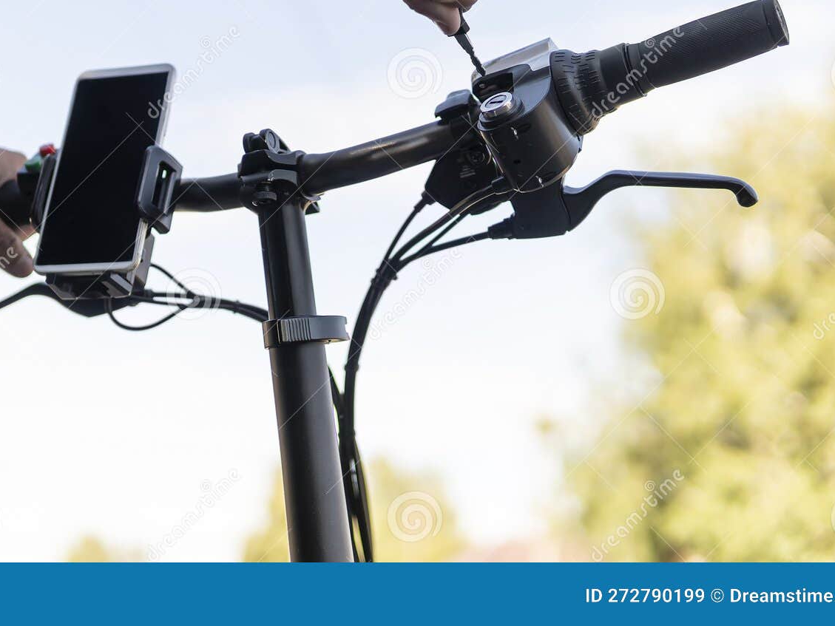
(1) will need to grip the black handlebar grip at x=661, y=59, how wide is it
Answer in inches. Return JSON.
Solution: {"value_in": 1.1}
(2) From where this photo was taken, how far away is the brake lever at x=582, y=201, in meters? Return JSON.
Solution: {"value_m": 0.685}
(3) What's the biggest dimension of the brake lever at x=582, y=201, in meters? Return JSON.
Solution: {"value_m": 0.155}
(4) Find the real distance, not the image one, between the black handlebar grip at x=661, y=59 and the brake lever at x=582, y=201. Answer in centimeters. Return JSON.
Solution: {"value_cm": 9.6}
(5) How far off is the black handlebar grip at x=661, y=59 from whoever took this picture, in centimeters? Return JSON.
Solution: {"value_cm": 64.5}
